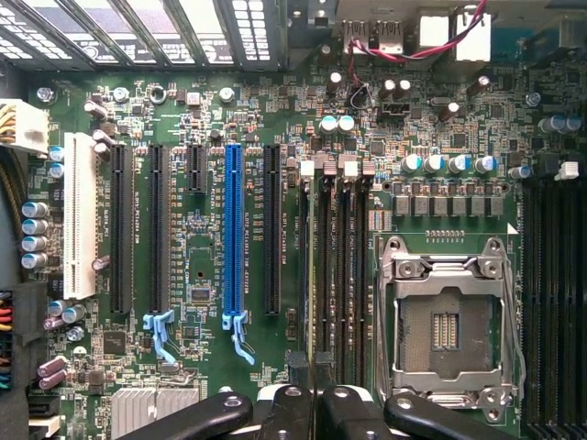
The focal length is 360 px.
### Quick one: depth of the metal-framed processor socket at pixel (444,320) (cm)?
Looks like 20.0 centimeters.

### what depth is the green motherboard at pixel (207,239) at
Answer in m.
Somewhere near 0.201 meters.

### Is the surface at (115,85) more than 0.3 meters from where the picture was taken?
Nope.

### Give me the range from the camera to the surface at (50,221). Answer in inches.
7.9 inches from the camera.

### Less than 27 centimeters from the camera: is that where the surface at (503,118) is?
Yep.

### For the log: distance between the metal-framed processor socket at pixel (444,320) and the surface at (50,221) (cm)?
Roughly 22.6 centimeters.

